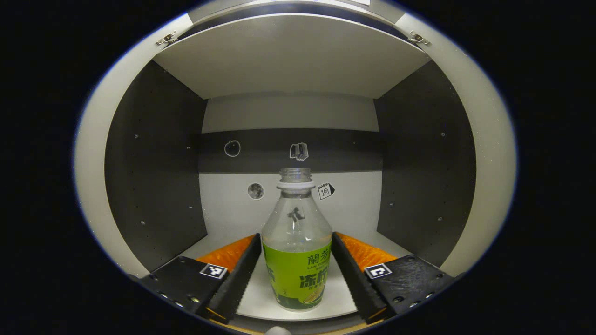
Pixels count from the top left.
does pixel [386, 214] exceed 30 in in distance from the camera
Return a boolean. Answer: False
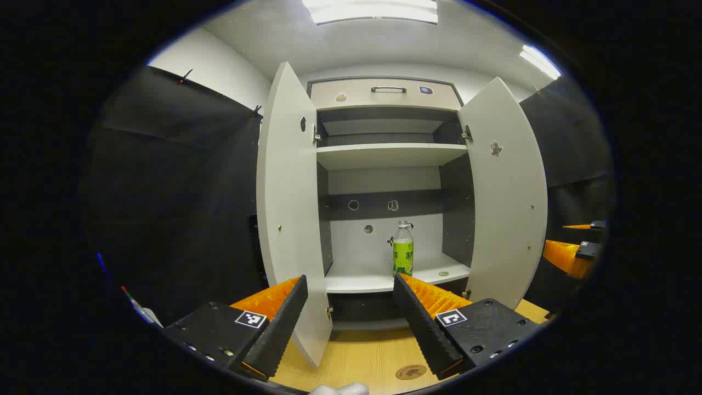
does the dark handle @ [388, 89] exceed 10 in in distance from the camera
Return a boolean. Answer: True
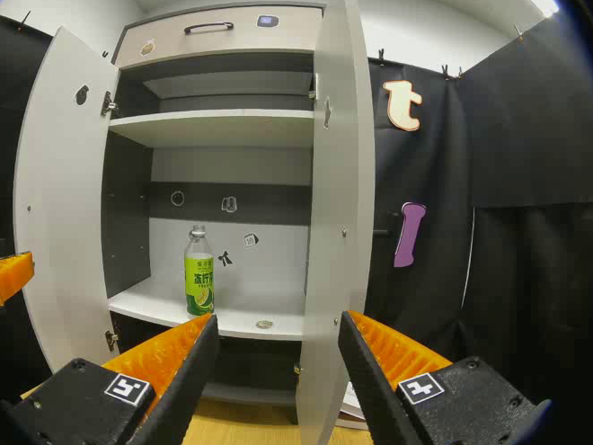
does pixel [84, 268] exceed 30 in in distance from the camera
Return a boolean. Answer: False
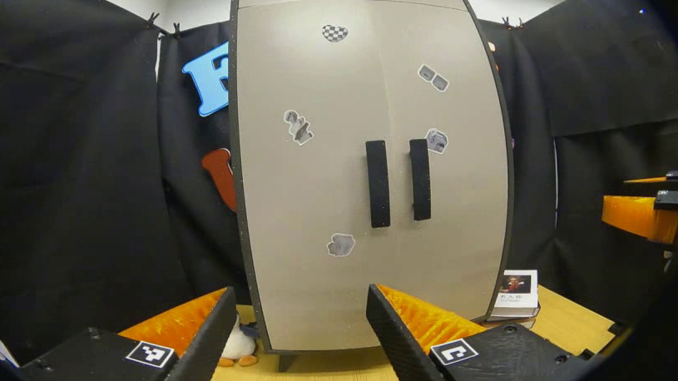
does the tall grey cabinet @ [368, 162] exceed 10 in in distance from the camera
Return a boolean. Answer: True
